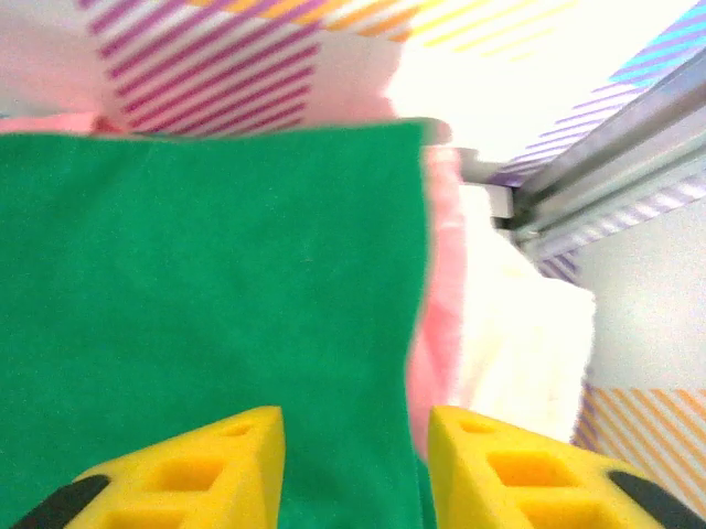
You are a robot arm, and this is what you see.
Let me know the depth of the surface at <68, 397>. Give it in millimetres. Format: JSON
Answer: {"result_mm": 152}
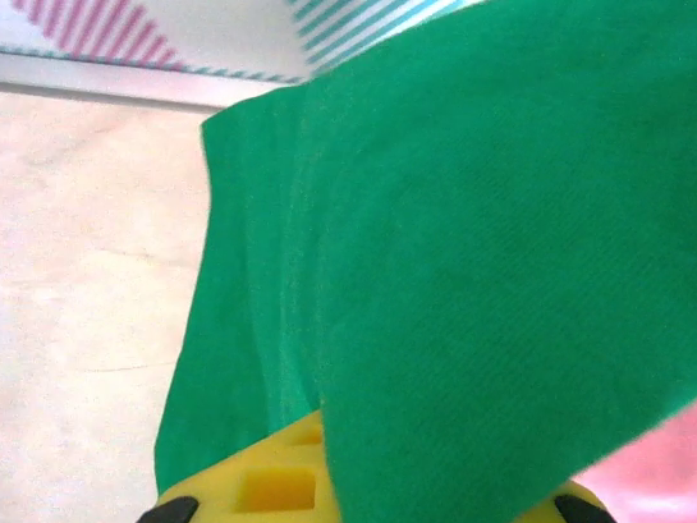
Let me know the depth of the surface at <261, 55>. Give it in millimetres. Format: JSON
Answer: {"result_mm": 299}
